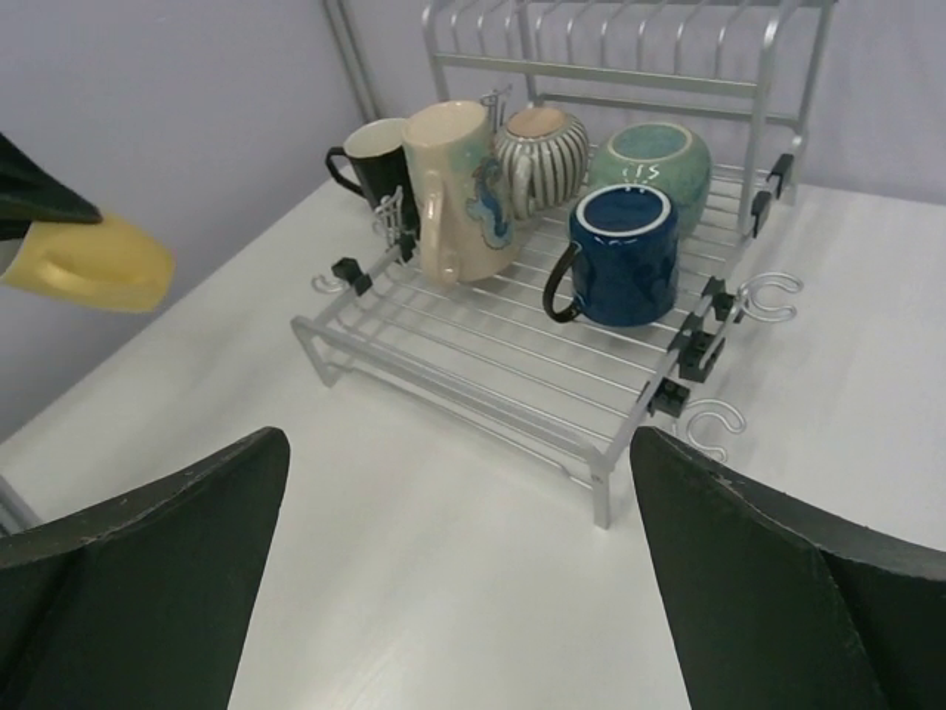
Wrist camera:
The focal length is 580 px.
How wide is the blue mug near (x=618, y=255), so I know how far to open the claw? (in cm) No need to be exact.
9 cm
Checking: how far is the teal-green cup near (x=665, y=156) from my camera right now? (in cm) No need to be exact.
48 cm
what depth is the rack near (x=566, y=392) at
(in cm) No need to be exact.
50 cm
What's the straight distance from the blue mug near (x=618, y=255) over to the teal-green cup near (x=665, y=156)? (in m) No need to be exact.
0.12 m
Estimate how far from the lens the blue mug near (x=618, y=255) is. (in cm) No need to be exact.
43 cm
